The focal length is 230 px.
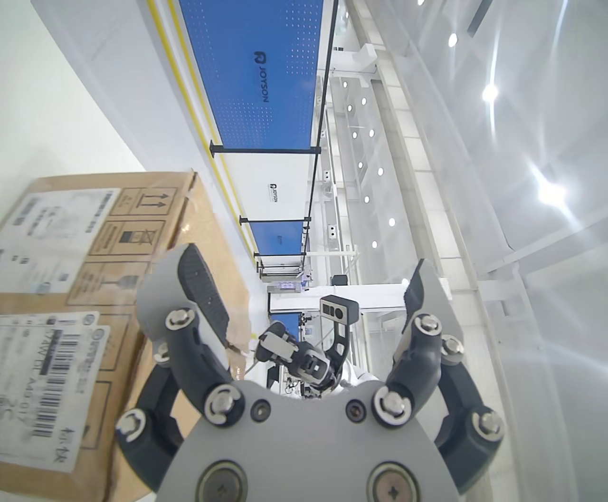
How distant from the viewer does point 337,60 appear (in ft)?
26.902

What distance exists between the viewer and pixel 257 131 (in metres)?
2.226

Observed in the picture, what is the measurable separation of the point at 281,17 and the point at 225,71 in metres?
0.569

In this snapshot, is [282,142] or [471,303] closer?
[282,142]

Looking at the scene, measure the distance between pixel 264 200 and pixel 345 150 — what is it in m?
7.624

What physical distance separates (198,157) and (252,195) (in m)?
1.139

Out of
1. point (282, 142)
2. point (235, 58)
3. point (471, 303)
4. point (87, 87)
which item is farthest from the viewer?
point (471, 303)

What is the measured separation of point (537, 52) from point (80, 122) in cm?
703.3

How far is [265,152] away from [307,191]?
0.832m

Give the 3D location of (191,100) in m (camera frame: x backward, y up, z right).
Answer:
(-1.826, 1.257, -0.994)

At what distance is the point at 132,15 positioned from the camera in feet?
3.480

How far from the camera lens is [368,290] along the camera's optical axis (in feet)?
23.414

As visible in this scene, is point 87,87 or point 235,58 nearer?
point 87,87

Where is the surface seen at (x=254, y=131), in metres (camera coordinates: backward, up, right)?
(-2.225, 1.182, -0.553)

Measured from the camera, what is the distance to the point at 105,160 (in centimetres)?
29.6

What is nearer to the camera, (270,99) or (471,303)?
(270,99)

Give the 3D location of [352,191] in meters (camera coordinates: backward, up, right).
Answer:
(-9.605, 2.493, 1.812)

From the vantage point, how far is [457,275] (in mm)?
6888

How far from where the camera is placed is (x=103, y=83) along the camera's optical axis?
928mm

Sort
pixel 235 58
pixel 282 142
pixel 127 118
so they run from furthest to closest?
pixel 282 142 → pixel 235 58 → pixel 127 118

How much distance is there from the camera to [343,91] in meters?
9.666

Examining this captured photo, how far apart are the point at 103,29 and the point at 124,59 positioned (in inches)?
6.33

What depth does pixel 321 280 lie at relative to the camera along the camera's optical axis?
28.024ft
